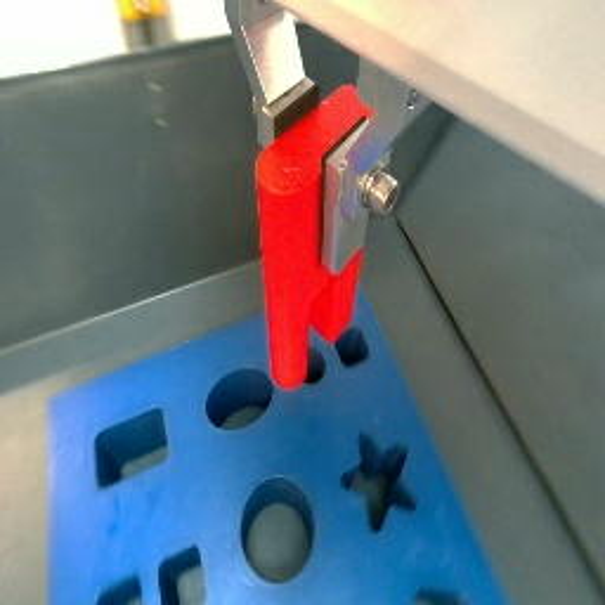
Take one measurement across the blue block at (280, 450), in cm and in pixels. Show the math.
Actual span ≈ 24.3 cm
Opposite edges: (50, 450), (433, 450)
Span in the image = 433 − 50 = 383 px
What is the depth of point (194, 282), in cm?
35.3
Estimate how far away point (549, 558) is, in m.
0.26
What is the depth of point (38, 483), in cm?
26.7
